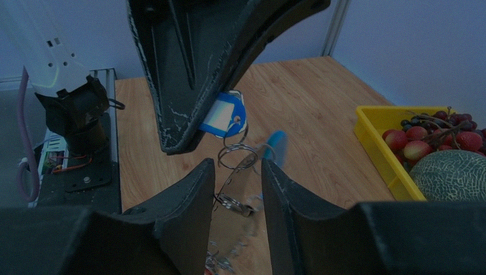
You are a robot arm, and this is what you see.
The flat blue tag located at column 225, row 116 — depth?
4.9 inches

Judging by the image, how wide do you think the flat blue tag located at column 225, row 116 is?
0.8 inches

